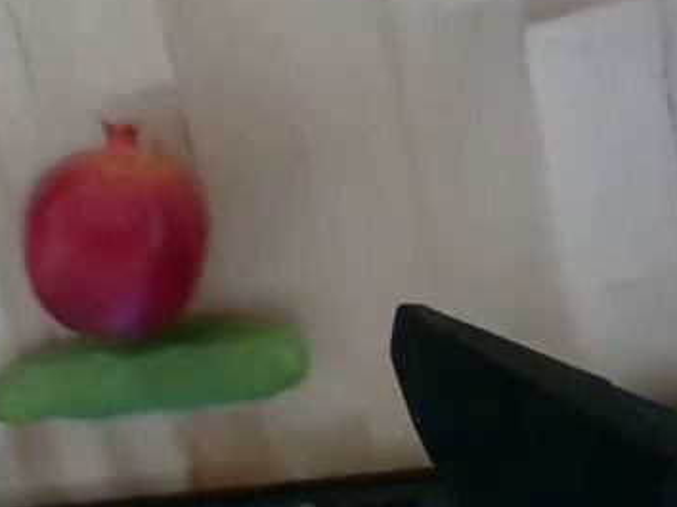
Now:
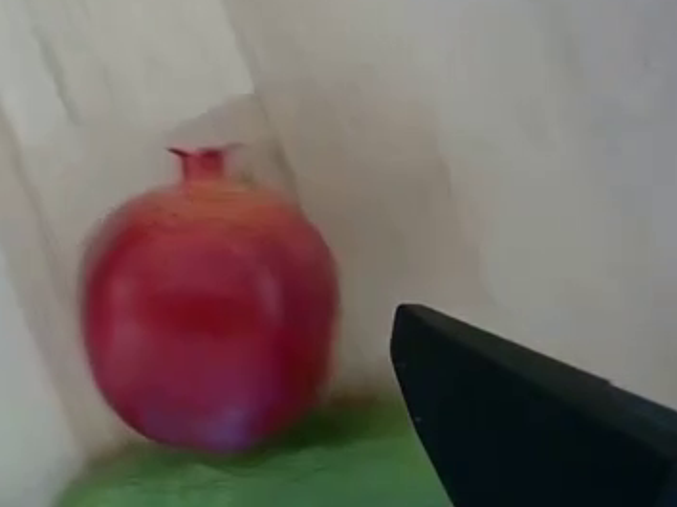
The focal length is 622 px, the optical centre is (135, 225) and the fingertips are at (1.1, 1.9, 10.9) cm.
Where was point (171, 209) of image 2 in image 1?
[96, 167]
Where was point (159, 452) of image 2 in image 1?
[73, 342]
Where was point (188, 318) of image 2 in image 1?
[104, 247]
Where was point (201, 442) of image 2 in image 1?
[106, 337]
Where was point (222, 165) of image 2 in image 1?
[136, 138]
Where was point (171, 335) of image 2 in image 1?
[90, 257]
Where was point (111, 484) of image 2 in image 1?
[34, 365]
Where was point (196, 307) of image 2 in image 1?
[110, 239]
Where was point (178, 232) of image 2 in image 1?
[100, 184]
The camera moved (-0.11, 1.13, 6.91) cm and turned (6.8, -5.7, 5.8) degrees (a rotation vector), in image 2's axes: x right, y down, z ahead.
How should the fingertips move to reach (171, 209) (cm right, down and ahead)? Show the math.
Match in image 1: (96, 167)
Lens distortion: small
With the camera's turn undone = (96, 167) rotated by (-6.8, 5.7, -5.8) degrees = (156, 242)
Shift in y = 242 - 209 = 33 px
Pixels from centre = 242 - 225 = 17 px
Depth = (focal length * move down - pixels from centre * move ahead) / shift = (622 * 1.13 - 17 * 6.91) / 33 = (702.86 - 117.47) / 33 = 585.39 / 33 = 17.7 cm
Right of the camera = (x - centre x) * depth / focal length = (171 - 135) * 17.7 / 622 = 1.0 cm
Down from the camera = (y - centre y) * depth / focal length = (209 - 225) * 17.7 / 622 = -0.5 cm
From the fingertips = (right, down, depth) - fingertips = (1.0, -0.5, 17.7) - (1.1, 1.9, 10.9) = (-0.1, -2.4, 6.8) cm
Is that point where the fingertips would close? no
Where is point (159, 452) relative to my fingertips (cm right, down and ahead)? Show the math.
Match in image 1: (73, 342)
Lens distortion: small
With the camera's turn undone = (73, 342) rotated by (-6.8, 5.7, -5.8) degrees = (150, 423)
Shift in y = 423 - 452 = -29 px
Pixels from centre = 423 - 225 = 198 px
Depth = (focal length * move down - pixels from centre * move ahead) / shift = (622 * 1.13 - 198 * 6.91) / (-29) = (702.86 - 1368.18) / (-29) = -665.32 / (-29) = 22.9 cm
Right of the camera = (x - centre x) * depth / focal length = (159 - 135) * 22.9 / 622 = 0.9 cm
Down from the camera = (y - centre y) * depth / focal length = (452 - 225) * 22.9 / 622 = 8.4 cm
From the fingertips = (right, down, depth) - fingertips = (0.9, 8.4, 22.9) - (1.1, 1.9, 10.9) = (-0.2, 6.5, 12.0) cm
Is that point where the fingertips would close? no
